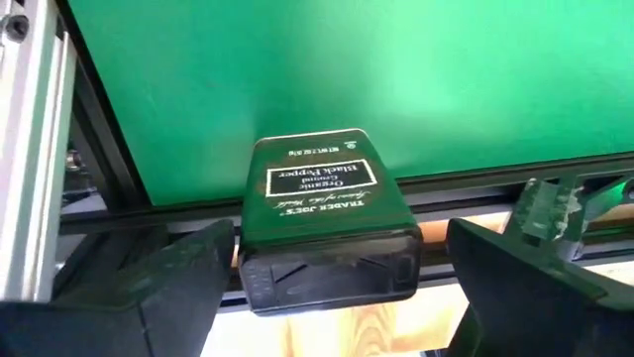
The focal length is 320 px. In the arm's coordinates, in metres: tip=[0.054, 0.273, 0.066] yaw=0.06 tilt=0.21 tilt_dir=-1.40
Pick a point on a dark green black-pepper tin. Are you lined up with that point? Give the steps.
Dark green black-pepper tin: at (327, 223)
Going straight down, the gripper lands at: (347, 233)
Error right in the image ≈ -0.007 m
Error up in the image ≈ 0.006 m
Image right, in the arm's axes = (cos(yaw), sin(yaw)) = (cos(0.06), sin(0.06)) = (0.998, 0.060)
Image up, in the arm's axes = (-sin(yaw), cos(yaw)) = (-0.060, 0.998)
Move = error right × image right + error up × image up = -0.007 × (0.998, 0.060) + 0.006 × (-0.060, 0.998) = (-0.007, 0.006) m
New position = tip + move = (0.054, 0.273) + (-0.007, 0.006) = (0.047, 0.279) m
Distance to move = √((-0.007)² + 0.006²) = 0.009 m
Lined up (within 0.02 m)? 0.009 < 0.02, so yes
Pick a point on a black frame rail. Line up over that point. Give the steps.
Black frame rail: at (110, 188)
Going straight down, the gripper lands at: (347, 233)
Error right in the image ≈ -0.121 m
Error up in the image ≈ -0.023 m (as if seen from straight overhead; perspective puts the point's pixel above the landing spot)
Image right, in the arm's axes = (cos(yaw), sin(yaw)) = (cos(0.06), sin(0.06)) = (0.998, 0.060)
Image up, in the arm's axes = (-sin(yaw), cos(yaw)) = (-0.060, 0.998)
Move = error right × image right + error up × image up = -0.121 × (0.998, 0.060) + (-0.023) × (-0.060, 0.998) = (-0.119, -0.030) m
New position = tip + move = (0.054, 0.273) + (-0.119, -0.030) = (-0.065, 0.243) m
Distance to move = √((-0.119)² + (-0.030)²) = 0.123 m
Lined up before the move (within 0.02 m)? 0.123 ≥ 0.02, so no
